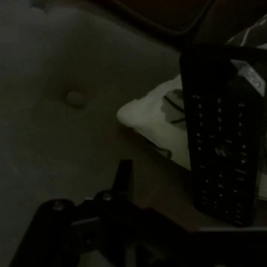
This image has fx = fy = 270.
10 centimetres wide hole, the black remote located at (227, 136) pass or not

Yes.

